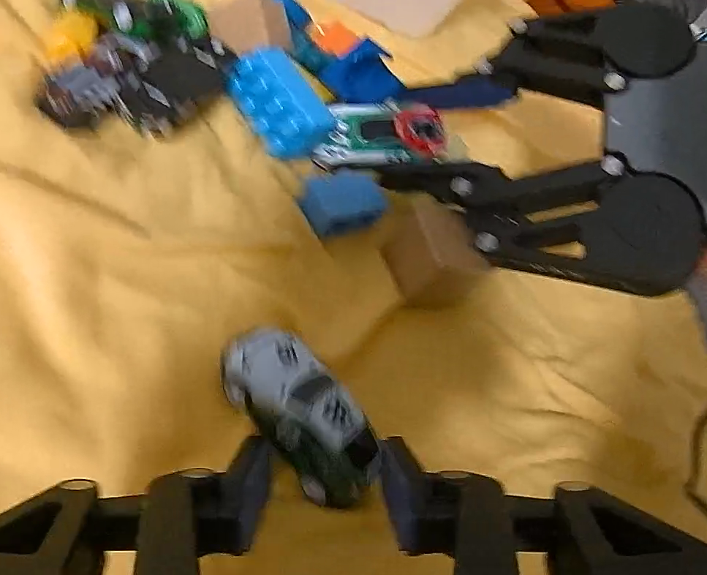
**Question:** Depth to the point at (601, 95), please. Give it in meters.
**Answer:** 0.196 metres

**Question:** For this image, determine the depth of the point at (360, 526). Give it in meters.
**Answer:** 0.162 metres

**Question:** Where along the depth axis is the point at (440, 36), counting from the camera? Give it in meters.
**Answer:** 0.382 metres

